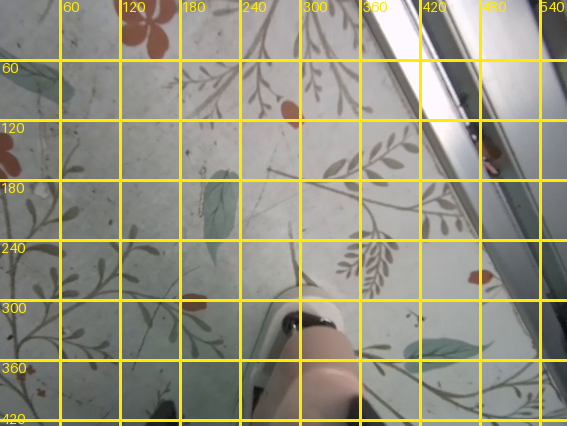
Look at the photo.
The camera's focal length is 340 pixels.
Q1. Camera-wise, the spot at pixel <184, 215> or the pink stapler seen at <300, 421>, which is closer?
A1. The pink stapler seen at <300, 421>

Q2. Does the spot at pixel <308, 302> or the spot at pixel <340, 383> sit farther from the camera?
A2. The spot at pixel <308, 302>

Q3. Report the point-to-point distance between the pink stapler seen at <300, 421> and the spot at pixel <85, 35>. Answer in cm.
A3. Approx. 12.0 centimeters

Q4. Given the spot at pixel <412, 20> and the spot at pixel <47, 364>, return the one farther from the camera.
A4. The spot at pixel <47, 364>

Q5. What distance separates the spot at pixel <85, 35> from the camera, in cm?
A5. Approx. 9.8 centimeters

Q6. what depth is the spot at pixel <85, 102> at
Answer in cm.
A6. Approx. 10.3 centimeters

